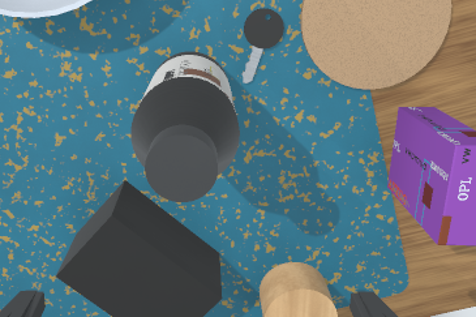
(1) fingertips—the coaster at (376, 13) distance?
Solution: 25 cm
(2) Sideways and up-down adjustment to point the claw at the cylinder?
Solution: 7 cm to the right and 16 cm down
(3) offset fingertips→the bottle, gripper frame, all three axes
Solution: 1 cm to the left, 1 cm up and 10 cm forward
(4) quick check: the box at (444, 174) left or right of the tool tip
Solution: right
